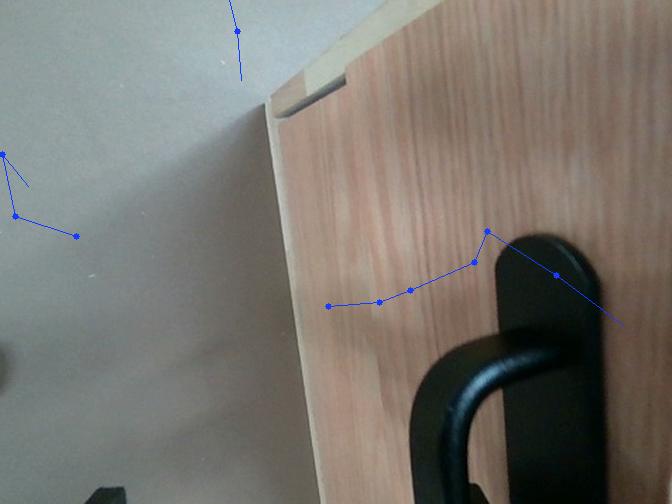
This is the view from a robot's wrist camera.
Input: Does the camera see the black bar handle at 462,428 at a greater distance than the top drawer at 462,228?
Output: Nope
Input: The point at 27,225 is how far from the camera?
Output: 30.5 centimetres
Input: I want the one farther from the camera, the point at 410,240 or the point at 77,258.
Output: The point at 77,258
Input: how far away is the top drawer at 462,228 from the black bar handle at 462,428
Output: 6.6 centimetres
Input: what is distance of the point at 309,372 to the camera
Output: 35.1 centimetres
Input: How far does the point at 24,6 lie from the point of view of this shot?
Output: 29.9 centimetres
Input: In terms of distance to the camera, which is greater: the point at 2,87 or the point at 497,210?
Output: The point at 2,87
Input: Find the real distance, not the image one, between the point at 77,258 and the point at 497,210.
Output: 25.6 centimetres
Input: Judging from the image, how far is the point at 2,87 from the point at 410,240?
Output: 24.4 centimetres
